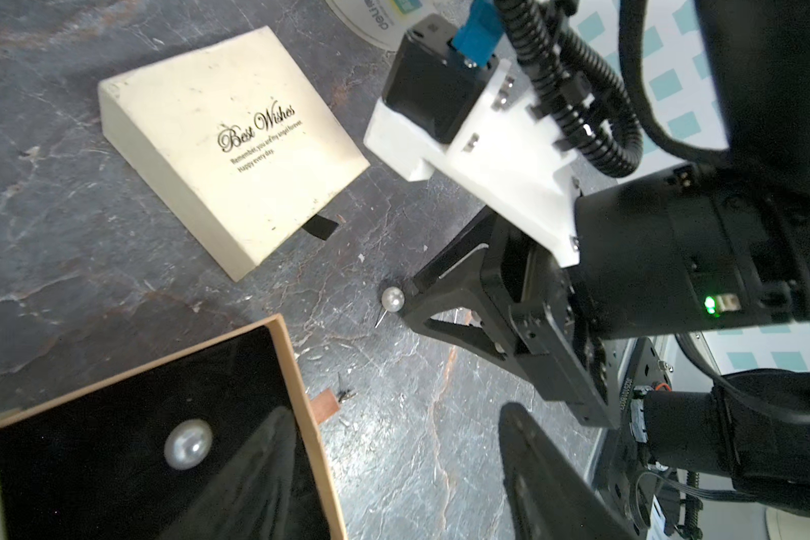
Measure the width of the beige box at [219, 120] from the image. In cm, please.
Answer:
8.3 cm
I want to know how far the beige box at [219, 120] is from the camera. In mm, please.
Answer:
138 mm
